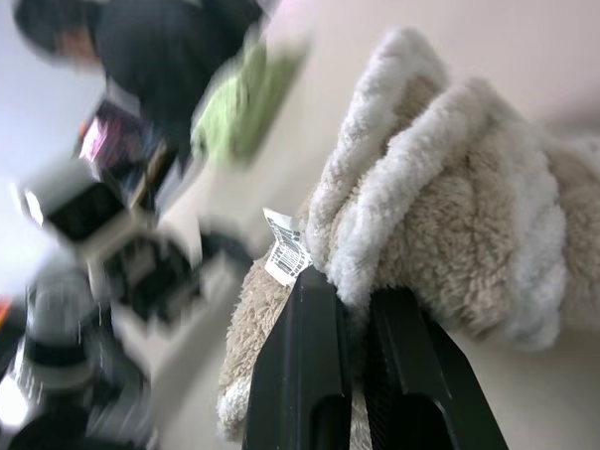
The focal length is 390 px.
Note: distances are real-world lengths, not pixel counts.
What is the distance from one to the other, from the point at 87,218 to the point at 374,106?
0.686 feet

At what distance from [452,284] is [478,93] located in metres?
0.04

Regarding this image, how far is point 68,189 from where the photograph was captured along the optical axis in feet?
0.72

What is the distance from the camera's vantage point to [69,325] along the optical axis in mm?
307

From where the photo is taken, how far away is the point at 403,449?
0.06 m

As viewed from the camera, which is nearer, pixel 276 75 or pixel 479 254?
pixel 479 254

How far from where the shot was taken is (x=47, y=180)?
8.79 inches

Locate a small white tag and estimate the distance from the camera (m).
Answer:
[287, 251], 0.117 m

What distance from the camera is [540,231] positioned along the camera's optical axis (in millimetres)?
69

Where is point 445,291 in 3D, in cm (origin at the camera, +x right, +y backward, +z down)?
(2.5, -6.9, 1.2)

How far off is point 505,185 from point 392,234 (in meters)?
0.02

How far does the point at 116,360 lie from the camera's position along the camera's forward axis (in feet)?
0.80

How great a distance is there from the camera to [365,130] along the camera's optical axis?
7.4 centimetres

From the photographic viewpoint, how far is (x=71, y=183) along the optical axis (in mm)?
221

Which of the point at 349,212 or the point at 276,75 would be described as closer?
the point at 349,212

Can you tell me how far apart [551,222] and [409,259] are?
27 mm

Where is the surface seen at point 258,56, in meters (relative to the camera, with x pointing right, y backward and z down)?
(-0.047, -0.449, -0.192)

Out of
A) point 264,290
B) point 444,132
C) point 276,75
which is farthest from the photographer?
point 276,75
